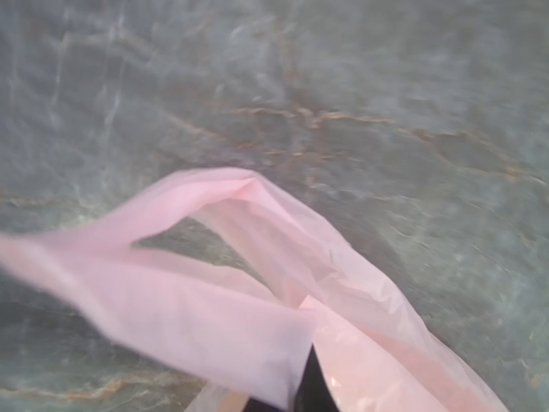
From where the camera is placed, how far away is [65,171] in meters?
0.104

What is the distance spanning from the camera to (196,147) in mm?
107

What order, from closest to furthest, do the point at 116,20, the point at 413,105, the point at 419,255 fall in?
the point at 116,20
the point at 413,105
the point at 419,255

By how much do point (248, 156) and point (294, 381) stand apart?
0.084 m

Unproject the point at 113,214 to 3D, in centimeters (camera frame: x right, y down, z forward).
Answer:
(-7.4, 0.4, 11.0)

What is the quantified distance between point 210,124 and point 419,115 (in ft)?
0.341

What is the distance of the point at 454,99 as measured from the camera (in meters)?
0.114

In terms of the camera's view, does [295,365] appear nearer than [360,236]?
Yes

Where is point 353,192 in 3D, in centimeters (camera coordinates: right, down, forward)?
(4.2, -0.7, 12.1)

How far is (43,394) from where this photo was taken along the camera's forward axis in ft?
0.432

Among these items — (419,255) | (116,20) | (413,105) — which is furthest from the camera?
(419,255)

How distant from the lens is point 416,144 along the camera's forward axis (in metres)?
0.118

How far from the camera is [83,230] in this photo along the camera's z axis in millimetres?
111

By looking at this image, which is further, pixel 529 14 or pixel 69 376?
pixel 69 376

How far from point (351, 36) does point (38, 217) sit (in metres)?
0.159

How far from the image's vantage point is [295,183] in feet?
0.382

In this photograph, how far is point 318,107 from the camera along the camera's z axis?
108mm

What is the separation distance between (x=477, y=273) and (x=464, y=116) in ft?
0.316

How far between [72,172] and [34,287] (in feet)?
0.187

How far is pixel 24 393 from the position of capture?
13.0 centimetres

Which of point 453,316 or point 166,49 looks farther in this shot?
point 453,316

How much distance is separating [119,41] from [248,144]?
6.2 centimetres

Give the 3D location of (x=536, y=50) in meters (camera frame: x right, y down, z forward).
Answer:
(0.137, -0.076, 0.112)
